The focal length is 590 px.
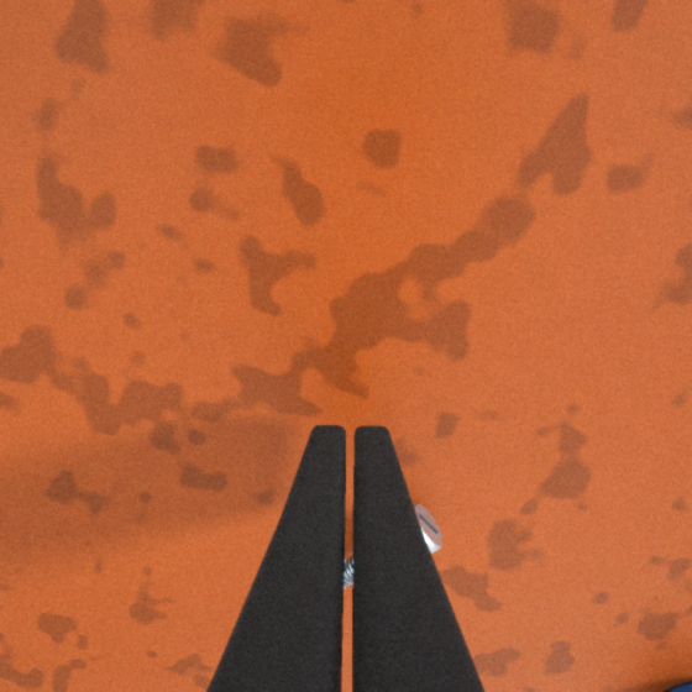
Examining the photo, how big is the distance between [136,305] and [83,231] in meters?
0.011

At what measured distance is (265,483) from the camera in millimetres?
92

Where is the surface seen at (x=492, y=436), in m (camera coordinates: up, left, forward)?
(-0.013, -0.022, 0.087)

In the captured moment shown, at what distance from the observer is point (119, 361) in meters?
0.083

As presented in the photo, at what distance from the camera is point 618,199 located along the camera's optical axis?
71 mm

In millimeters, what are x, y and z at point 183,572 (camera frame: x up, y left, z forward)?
(-39, 28, 102)

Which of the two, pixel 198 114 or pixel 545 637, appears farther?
pixel 545 637

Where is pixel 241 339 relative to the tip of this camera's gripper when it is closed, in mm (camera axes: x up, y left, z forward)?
(18, 15, 0)

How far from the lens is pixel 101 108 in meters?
0.068

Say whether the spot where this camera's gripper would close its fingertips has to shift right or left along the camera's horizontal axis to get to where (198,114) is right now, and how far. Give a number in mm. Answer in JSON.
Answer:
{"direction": "left", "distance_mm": 18}

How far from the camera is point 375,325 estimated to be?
0.079 meters

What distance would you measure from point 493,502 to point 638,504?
2.2 cm

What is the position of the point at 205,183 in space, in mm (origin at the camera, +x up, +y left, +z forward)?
(20, 17, 72)

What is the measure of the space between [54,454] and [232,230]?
0.154 ft

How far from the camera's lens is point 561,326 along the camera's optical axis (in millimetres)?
79

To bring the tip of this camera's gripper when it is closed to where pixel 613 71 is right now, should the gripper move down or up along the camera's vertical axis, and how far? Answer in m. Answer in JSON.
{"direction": "up", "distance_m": 0.048}

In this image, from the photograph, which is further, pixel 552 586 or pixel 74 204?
pixel 552 586

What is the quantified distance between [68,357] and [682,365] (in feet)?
0.280

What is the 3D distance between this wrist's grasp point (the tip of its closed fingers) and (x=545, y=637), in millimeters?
56

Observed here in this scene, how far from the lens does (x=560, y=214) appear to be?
72mm

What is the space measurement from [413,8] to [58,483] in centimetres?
8.4

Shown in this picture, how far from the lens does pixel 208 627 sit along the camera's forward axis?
4.24 inches

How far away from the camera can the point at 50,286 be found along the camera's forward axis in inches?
3.09

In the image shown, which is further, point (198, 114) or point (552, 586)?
point (552, 586)

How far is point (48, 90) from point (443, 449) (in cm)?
6.9
